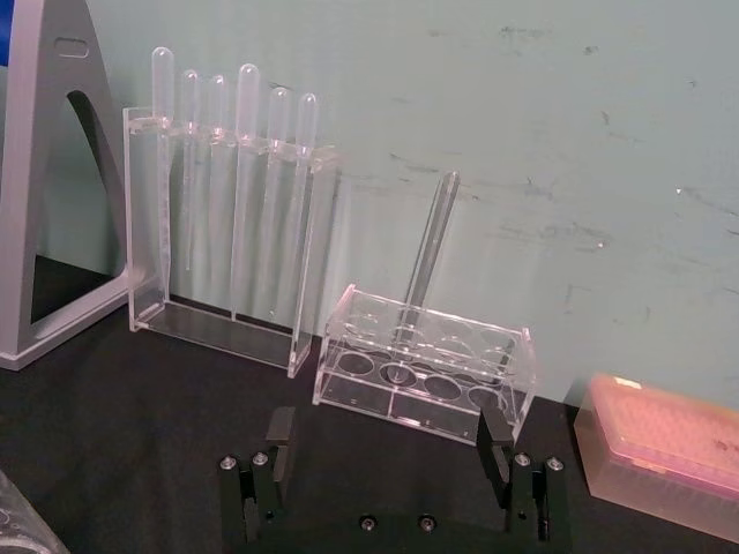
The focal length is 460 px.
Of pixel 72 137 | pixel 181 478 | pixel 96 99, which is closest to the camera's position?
pixel 181 478

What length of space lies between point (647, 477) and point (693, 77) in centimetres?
26.9

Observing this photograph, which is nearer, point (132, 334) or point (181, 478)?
point (181, 478)

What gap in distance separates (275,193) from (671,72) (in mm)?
309

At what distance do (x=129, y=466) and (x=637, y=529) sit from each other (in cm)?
33.2

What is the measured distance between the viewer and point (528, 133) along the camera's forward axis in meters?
0.336

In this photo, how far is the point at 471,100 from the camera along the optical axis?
33.7 cm

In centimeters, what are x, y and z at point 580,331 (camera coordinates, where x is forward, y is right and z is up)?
(38.5, 18.2, -4.6)

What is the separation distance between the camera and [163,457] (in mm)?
285

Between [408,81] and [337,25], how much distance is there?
0.067m

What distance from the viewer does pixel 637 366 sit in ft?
1.265

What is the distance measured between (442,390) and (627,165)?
0.740 ft

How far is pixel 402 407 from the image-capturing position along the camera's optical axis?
1.191 feet

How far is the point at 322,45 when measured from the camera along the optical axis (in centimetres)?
34.7

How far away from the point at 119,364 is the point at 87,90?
0.680 feet

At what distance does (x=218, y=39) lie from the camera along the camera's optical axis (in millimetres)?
364

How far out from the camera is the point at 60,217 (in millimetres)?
469

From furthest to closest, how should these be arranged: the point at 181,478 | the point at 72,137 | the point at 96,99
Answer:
1. the point at 72,137
2. the point at 96,99
3. the point at 181,478

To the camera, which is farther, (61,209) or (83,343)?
(61,209)

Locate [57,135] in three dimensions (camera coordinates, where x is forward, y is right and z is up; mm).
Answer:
(431, -296, 136)

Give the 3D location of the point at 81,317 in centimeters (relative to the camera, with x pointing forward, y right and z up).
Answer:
(38.1, -24.1, -3.4)

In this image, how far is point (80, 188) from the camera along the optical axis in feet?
1.479

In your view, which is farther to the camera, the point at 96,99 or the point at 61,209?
the point at 61,209
